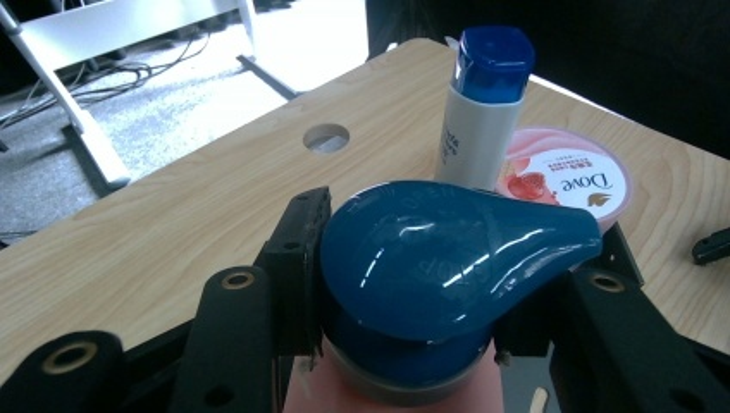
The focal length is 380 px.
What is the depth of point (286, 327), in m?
0.078
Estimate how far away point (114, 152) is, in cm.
131.6
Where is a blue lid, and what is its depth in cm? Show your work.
Pixel: (494, 62)
Opposite edges: (459, 57), (531, 72)
Size in pixels = sqrt((531 - 459)^2 + (72 - 57)^2) = 74 px
Real size ≈ 3.4 cm
Distance from the camera = focal length * real size / size in pixels = 380 * 3.4 / 74 = 17.5 cm
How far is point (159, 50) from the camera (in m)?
1.823
